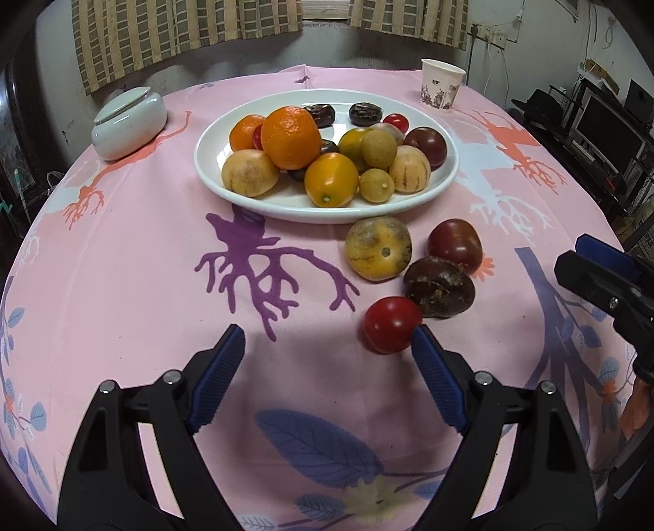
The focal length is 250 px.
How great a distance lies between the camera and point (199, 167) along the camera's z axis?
173mm

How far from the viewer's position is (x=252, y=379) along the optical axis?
0.399 ft

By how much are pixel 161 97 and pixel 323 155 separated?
13.67 inches

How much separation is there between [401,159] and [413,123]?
0.425 feet

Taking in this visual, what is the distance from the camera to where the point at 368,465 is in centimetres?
9.5

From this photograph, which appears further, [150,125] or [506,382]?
[150,125]

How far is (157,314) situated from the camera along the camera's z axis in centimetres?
13.8

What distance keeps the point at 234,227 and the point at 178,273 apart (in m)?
0.054

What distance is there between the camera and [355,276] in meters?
0.158

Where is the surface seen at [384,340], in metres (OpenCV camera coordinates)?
(0.029, 0.041, 0.119)

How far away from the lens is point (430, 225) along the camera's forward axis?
0.613 feet

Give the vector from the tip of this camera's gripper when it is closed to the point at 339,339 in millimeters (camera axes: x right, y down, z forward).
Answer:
(7, 10, 4)

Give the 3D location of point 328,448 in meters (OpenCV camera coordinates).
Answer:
(0.001, 0.096, 0.101)

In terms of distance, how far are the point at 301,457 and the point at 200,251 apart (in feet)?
0.485

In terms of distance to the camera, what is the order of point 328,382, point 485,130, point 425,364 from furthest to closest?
point 485,130 > point 328,382 > point 425,364

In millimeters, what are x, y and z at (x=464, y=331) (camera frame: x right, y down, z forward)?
(87, 46, 137)

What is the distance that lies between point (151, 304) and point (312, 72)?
492 millimetres

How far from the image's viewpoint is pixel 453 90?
11.25 inches

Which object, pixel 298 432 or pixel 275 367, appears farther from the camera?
pixel 275 367

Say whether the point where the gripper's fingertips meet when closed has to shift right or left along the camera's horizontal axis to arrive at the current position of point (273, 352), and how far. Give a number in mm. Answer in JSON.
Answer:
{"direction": "left", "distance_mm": 29}

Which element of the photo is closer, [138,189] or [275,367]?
[275,367]

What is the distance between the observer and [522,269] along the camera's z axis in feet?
0.535

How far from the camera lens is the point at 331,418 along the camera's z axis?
11.0 centimetres

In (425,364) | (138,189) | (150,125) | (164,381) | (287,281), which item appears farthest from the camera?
(150,125)

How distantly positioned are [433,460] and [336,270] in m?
0.131

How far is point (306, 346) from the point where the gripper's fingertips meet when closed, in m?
0.018

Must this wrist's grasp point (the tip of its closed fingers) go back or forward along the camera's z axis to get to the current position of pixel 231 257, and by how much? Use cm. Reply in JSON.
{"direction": "forward", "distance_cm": 3.0}
